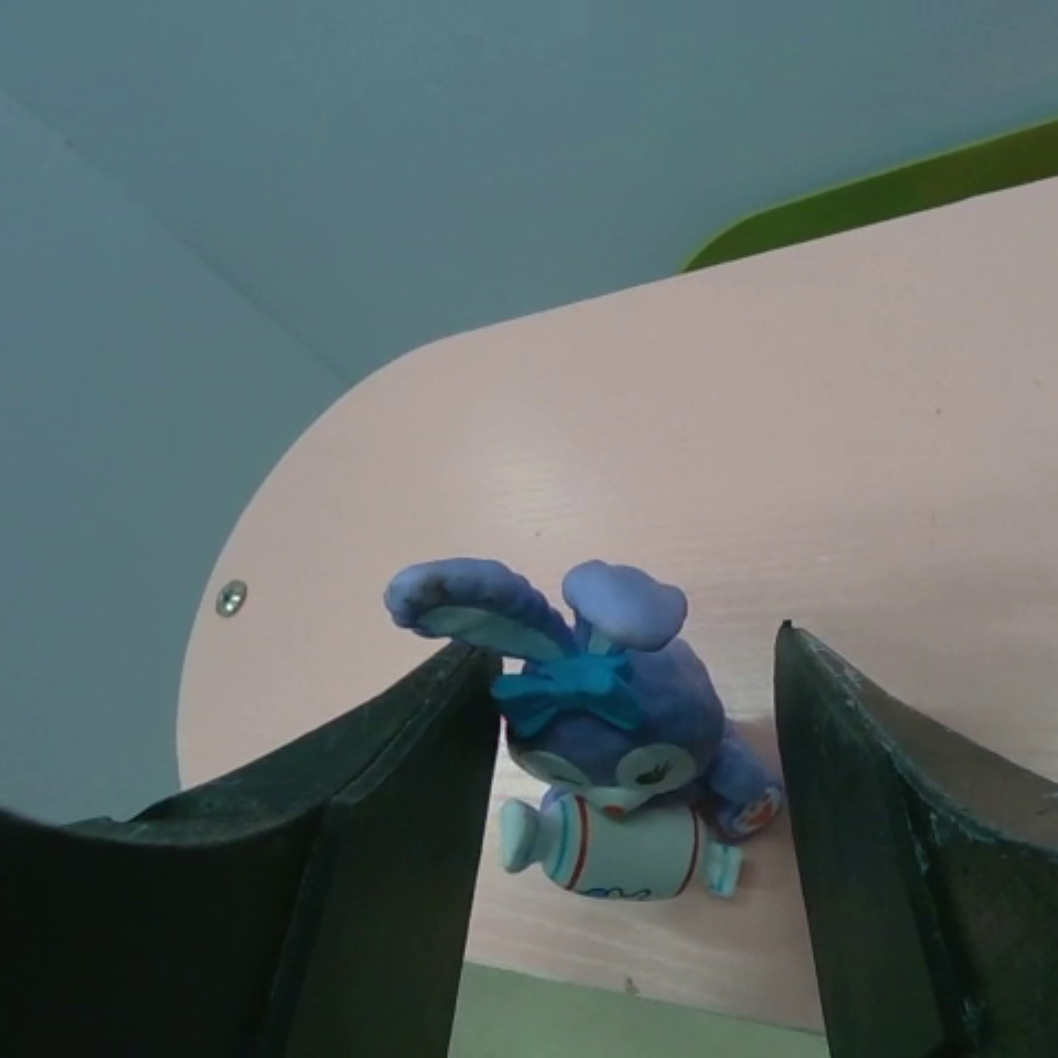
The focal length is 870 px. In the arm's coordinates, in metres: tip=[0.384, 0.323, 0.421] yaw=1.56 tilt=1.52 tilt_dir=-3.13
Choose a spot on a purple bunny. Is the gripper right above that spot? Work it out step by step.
Purple bunny: at (613, 739)
Spot straight below the gripper: (725, 726)
Offset right in the image ≈ 0.003 m
Offset up in the image ≈ -0.021 m
Image right, in the arm's axes = (cos(yaw), sin(yaw)) = (cos(1.56), sin(1.56)) = (0.011, 1.000)
Image up, in the arm's axes = (-sin(yaw), cos(yaw)) = (-1.000, 0.011)
Move = offset right · image right + offset up · image up = 0.003 · (0.011, 1.000) + (-0.021) · (-1.000, 0.011) = (0.021, 0.003) m
New position = tip + move = (0.384, 0.323) + (0.021, 0.003) = (0.405, 0.326) m
Length of the move = √(0.021² + 0.003²) = 0.021 m
Lined up (within 0.02 m)? 0.021 ≥ 0.02, so no
